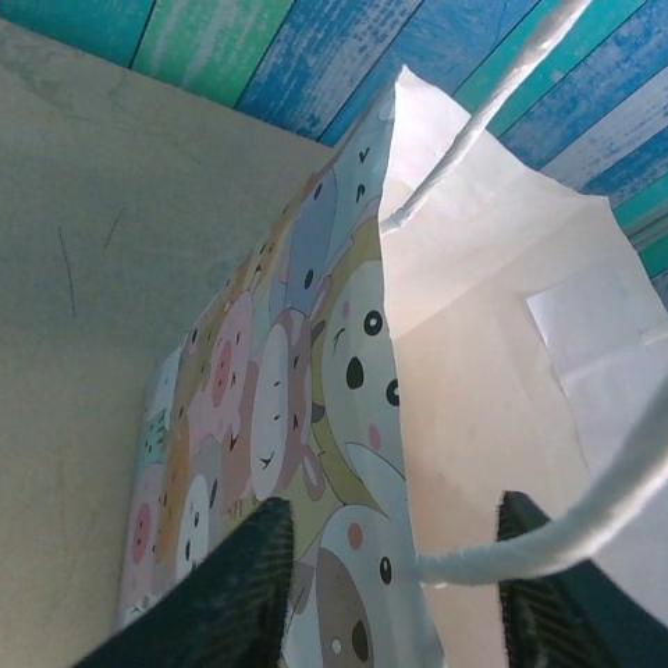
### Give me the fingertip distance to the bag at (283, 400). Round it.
6 centimeters away.

